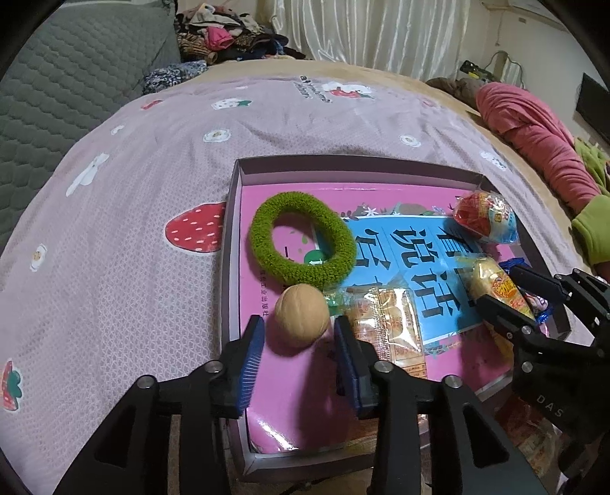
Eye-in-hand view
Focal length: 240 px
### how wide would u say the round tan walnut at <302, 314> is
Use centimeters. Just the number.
2.9

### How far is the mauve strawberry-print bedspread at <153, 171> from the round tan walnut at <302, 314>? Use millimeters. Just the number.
238

